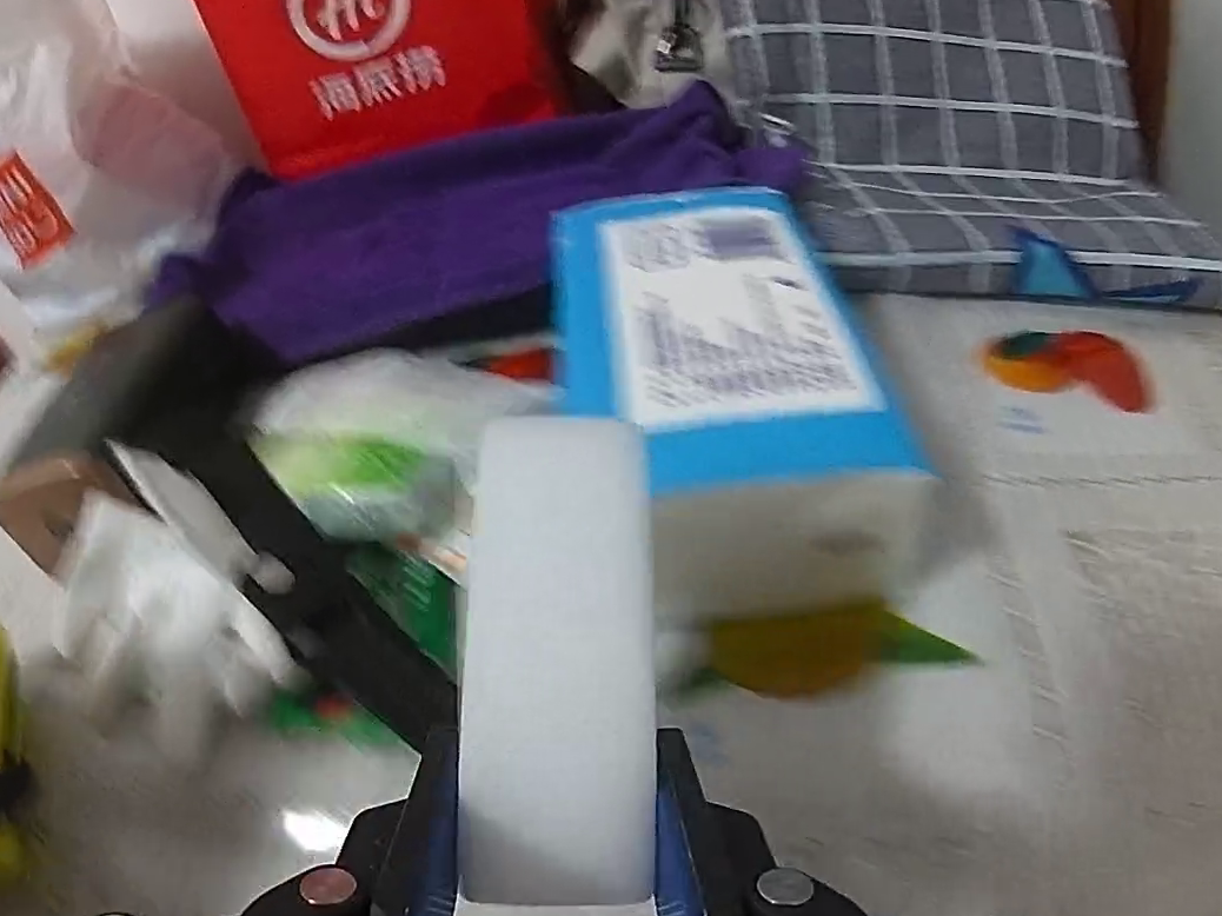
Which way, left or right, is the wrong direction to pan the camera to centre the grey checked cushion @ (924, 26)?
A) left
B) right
A) left
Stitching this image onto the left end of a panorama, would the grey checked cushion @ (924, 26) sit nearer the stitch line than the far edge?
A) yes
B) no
A) yes
